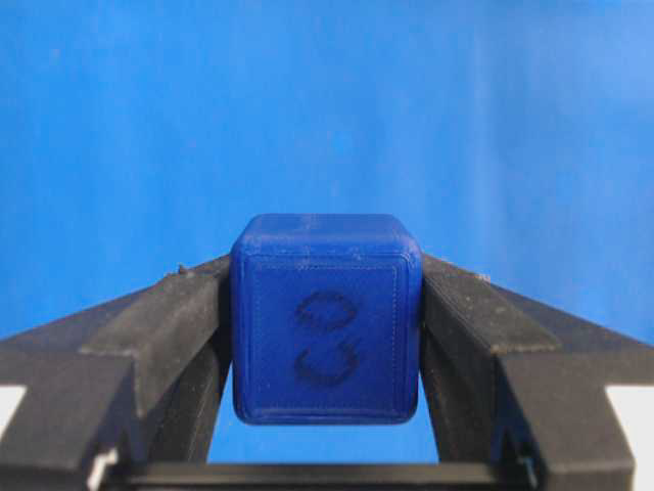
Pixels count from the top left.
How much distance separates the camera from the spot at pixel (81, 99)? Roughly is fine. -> 37 cm
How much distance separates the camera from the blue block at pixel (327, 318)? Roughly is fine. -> 13 cm
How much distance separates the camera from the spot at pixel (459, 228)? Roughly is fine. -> 39 cm
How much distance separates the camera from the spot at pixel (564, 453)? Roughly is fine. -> 7 cm
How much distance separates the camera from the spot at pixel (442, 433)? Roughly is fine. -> 13 cm
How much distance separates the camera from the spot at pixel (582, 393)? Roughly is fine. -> 9 cm
